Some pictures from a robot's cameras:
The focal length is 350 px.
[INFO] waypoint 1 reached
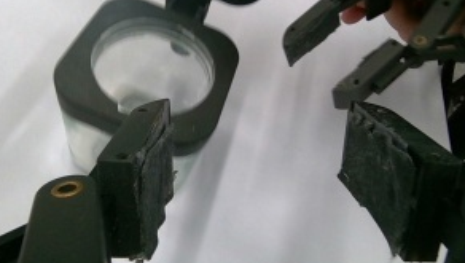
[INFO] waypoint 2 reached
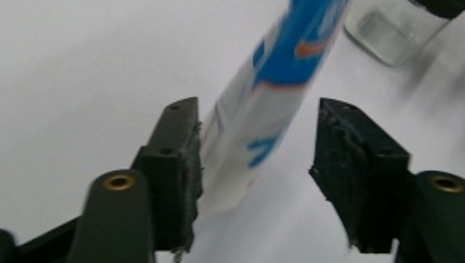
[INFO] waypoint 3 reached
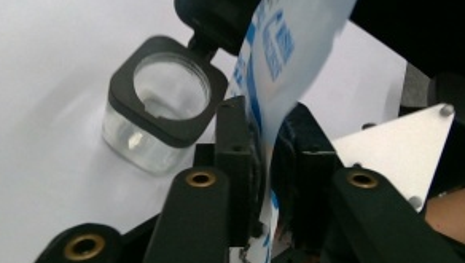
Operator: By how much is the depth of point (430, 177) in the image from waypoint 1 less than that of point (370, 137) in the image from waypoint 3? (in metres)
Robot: 0.104 m.
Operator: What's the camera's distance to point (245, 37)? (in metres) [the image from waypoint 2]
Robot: Roughly 0.296 m.
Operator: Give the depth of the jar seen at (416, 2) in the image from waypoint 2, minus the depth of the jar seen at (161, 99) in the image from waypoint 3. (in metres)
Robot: -0.050 m.
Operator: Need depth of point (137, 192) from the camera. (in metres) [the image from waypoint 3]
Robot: Roughly 0.281 m.
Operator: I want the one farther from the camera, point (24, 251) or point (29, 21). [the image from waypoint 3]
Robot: Point (29, 21).
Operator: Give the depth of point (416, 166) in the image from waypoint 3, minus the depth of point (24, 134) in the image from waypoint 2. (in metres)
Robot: -0.033 m.
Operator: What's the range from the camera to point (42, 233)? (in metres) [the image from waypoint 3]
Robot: Roughly 0.241 m.
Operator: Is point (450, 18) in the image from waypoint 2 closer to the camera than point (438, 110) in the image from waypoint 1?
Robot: Yes.
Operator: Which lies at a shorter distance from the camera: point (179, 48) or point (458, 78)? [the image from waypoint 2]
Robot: Point (179, 48).
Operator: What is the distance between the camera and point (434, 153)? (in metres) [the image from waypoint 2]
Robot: Roughly 0.284 m.
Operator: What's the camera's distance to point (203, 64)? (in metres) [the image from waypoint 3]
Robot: Roughly 0.264 m.
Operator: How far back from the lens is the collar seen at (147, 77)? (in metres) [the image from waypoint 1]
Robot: Roughly 0.189 m.
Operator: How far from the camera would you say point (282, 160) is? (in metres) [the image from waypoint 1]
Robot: Roughly 0.249 m.
